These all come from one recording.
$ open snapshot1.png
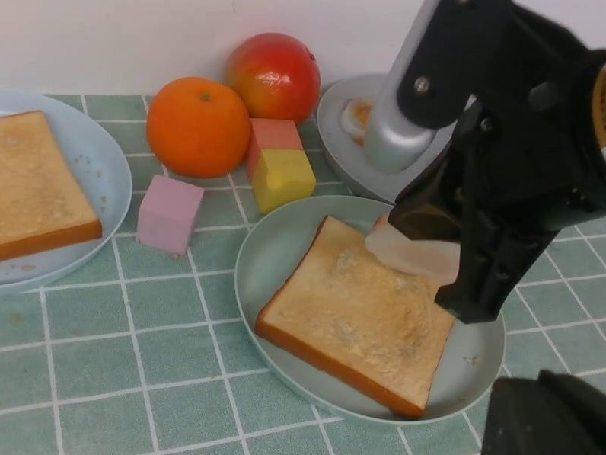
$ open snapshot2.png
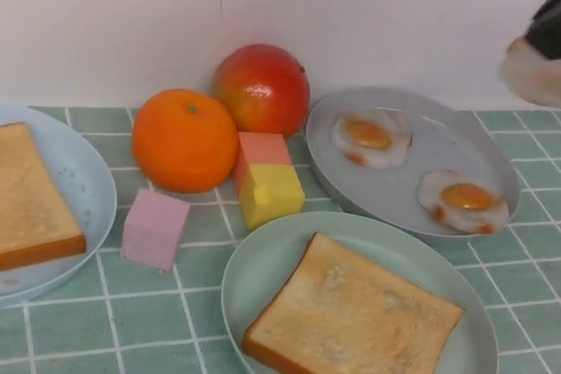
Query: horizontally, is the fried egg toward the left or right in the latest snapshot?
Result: right
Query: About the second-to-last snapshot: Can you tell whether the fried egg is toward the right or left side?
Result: right
